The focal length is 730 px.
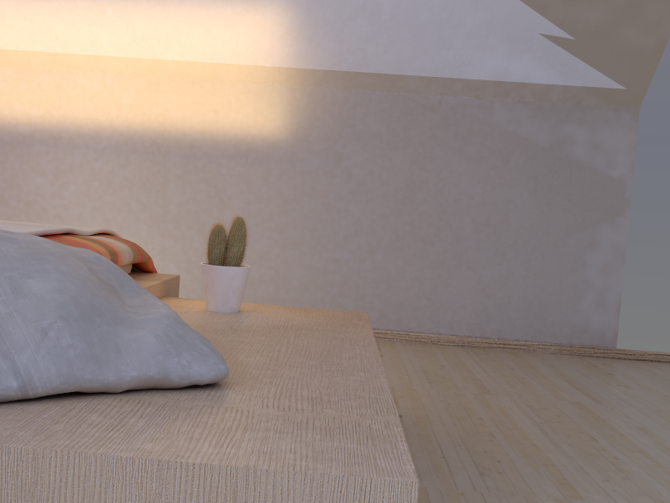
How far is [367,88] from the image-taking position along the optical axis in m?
3.65

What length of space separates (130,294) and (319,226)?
7.87ft

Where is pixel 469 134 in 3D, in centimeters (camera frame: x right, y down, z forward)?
(66, -58, 367)

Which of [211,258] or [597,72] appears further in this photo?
[597,72]

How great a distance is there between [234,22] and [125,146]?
2.75 feet

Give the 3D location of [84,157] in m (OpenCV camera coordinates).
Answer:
(-1.27, -0.48, 3.68)

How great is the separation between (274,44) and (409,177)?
92 centimetres

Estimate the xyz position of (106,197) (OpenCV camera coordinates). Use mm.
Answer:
(-1163, -276, 3690)

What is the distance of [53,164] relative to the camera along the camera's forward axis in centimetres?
368

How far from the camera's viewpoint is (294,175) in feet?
12.1

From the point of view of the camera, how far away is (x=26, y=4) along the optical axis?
3.41m

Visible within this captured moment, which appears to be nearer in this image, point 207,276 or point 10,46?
point 207,276

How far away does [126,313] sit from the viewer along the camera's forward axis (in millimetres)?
1188

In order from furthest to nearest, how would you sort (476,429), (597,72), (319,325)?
(597,72), (476,429), (319,325)

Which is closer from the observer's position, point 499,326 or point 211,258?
point 211,258

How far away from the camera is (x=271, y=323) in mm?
1906

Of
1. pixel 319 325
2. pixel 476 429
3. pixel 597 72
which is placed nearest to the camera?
pixel 319 325

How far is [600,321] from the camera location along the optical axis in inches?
146

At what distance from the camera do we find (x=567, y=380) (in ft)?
9.95

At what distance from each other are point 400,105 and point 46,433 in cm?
302

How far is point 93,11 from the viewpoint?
3426 mm

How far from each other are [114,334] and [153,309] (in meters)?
0.12

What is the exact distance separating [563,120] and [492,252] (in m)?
0.73
